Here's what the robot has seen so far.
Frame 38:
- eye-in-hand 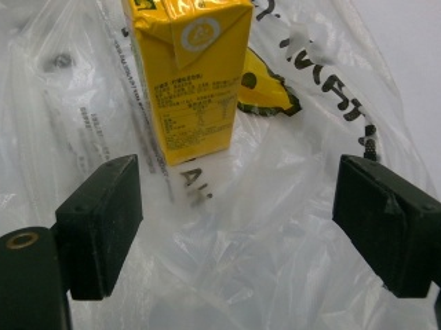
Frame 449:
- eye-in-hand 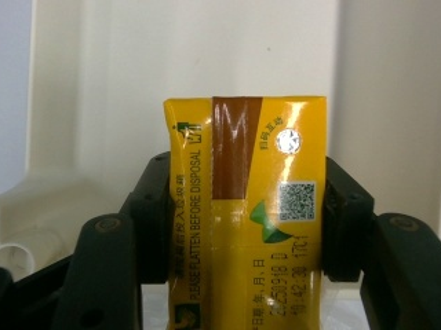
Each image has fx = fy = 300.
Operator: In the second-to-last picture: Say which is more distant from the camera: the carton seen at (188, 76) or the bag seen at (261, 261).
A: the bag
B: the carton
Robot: A
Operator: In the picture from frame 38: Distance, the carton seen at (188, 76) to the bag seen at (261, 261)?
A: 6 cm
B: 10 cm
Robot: B
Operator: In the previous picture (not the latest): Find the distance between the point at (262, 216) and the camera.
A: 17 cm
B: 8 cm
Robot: A
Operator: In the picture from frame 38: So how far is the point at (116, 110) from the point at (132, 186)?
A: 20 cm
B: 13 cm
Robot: B
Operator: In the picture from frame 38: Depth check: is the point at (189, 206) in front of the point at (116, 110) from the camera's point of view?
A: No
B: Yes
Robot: B
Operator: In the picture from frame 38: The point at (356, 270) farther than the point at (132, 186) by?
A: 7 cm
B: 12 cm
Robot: A
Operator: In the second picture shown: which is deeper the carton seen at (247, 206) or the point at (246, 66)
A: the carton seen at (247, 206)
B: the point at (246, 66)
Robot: B
